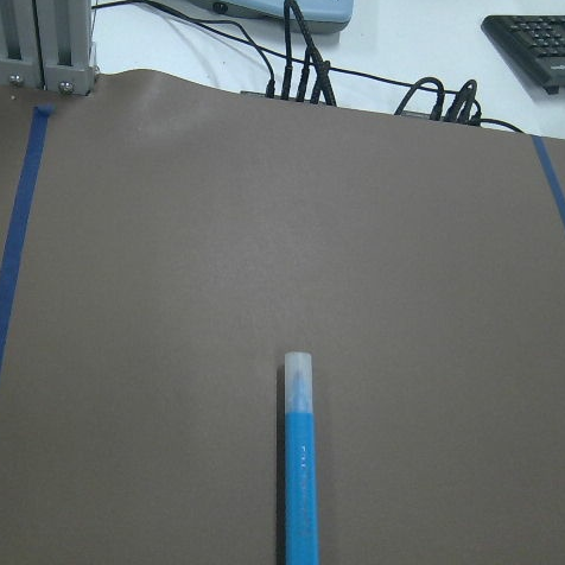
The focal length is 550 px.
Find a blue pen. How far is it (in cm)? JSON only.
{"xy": [300, 423], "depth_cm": 29.7}
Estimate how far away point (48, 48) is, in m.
0.358
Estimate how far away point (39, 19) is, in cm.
34.0
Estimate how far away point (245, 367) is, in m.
0.316
